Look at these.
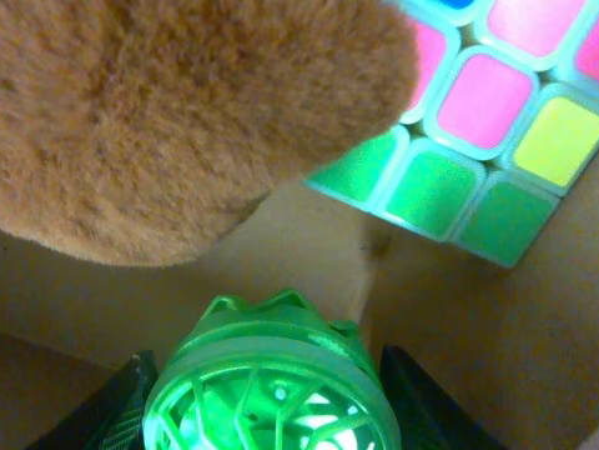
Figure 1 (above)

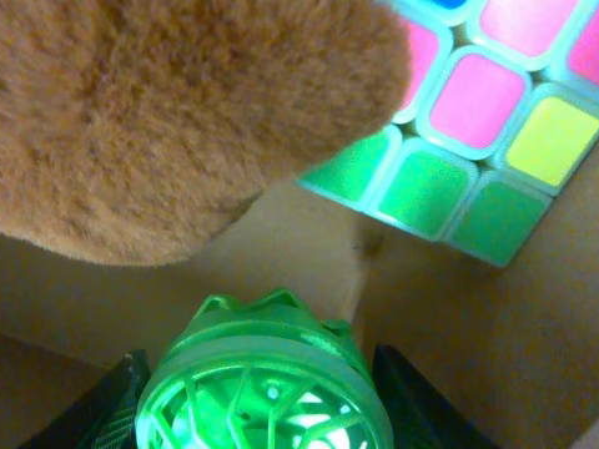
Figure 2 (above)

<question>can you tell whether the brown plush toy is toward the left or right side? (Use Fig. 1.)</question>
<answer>Left.</answer>
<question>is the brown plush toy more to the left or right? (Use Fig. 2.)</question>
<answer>Left.</answer>
